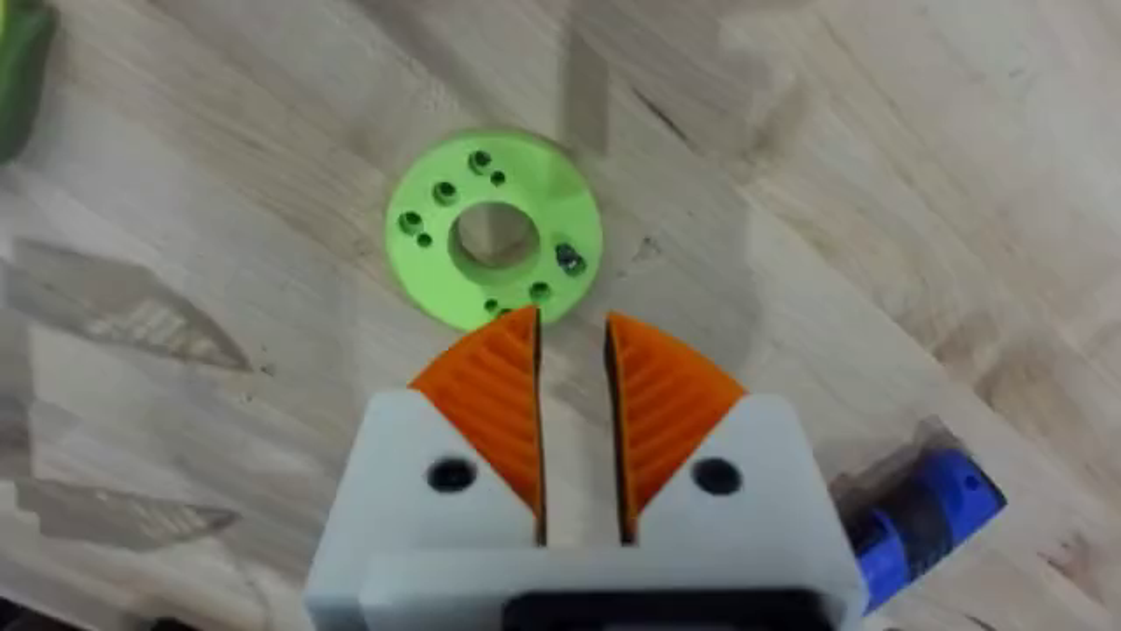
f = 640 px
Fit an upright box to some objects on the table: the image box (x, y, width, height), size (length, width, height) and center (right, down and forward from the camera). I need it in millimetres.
1. green object: [385, 130, 218, 200], [87, 80, 20], [-27, -37, 269] mm

